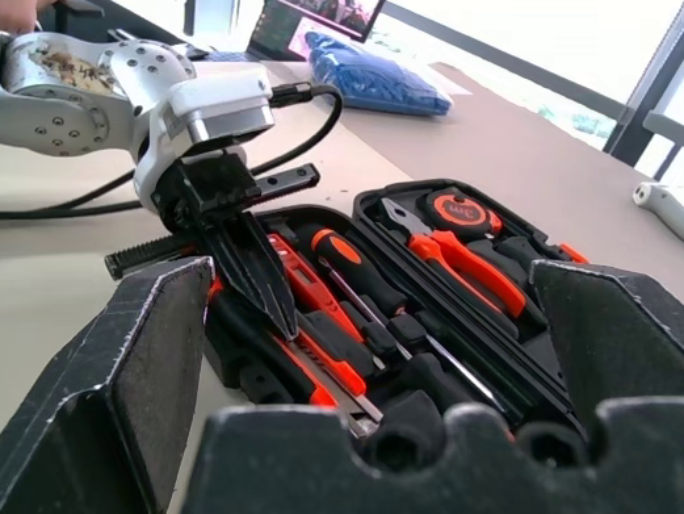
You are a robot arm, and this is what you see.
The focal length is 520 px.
- Is pixel (482, 233) or pixel (625, 349) the nearer one?
- pixel (625, 349)
- Tell me how far into the scene pixel (87, 350) sits, measured from the camera.
- 6.3 cm
- In this image, is pixel (487, 124) over 100 cm away from the camera? Return a boolean.
- false
